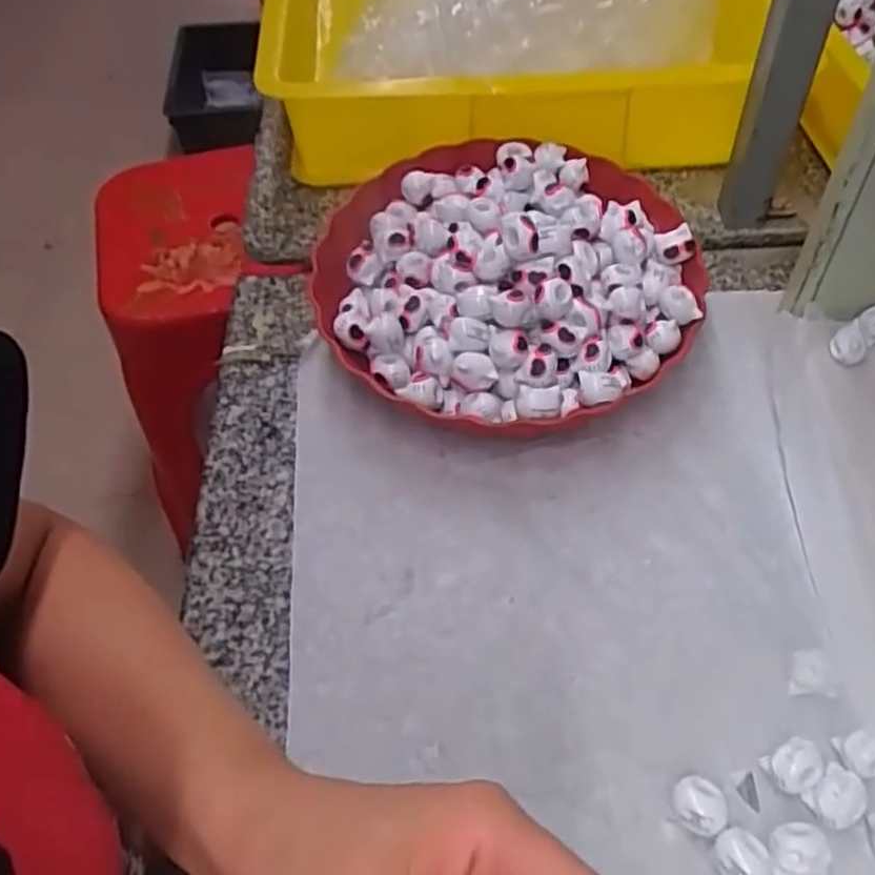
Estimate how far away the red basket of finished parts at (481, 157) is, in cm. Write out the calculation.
Opposite edges: (311, 285), (709, 285)
Real span ≈ 26.1 cm
Apparent span = 709 − 311 = 398 px
Focal length ≈ 790 px
Distance from the camera = focal length × real span ÷ apparent span = 790 × 26.1 ÷ 398 = 51.8 cm
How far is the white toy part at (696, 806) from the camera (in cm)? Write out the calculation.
Opposite edges: (700, 776), (700, 837)
Real span ≈ 2.8 cm
Apparent span = 837 − 776 = 61 px
Distance from the camera = focal length × real span ÷ apparent span = 790 × 2.8 ÷ 61 = 36.3 cm
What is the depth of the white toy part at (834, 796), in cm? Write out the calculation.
Opposite edges: (818, 781), (862, 817)
Real span ≈ 2.6 cm
Apparent span = √((862 − 818)² + (817 − 781)²) = 57 px
Distance from the camera = focal length × real span ÷ apparent span = 790 × 2.6 ÷ 57 = 36.0 cm
